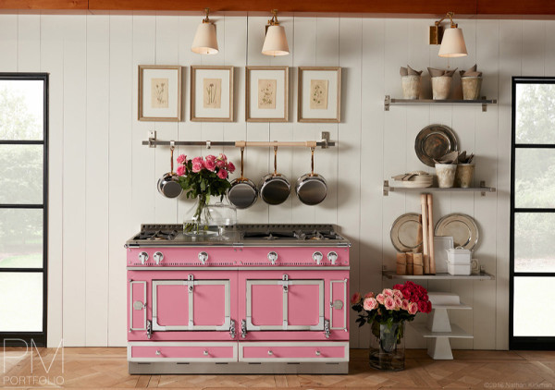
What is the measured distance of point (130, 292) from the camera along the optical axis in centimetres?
367

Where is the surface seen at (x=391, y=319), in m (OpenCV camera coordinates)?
(0.75, 0.82, 3.75)

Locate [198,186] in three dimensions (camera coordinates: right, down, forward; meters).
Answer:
(-0.55, -0.06, 3.96)

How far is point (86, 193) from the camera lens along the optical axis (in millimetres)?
4266

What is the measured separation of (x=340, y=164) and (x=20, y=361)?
8.74ft

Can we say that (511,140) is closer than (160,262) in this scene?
No

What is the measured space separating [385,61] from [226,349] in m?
2.39

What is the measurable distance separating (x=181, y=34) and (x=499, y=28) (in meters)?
2.39

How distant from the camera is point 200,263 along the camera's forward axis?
3691 mm

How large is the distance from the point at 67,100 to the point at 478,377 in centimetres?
349

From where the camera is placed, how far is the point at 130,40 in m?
4.23

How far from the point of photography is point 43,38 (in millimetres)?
4227

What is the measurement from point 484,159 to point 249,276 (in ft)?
6.63

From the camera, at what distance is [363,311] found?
169 inches

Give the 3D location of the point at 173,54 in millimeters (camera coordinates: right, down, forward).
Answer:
(-773, -1048, 4242)

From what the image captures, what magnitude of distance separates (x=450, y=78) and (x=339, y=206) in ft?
4.03

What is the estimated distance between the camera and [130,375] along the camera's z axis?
3.71 metres

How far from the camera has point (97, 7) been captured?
12.6 feet

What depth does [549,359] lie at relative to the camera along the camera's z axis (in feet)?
13.6
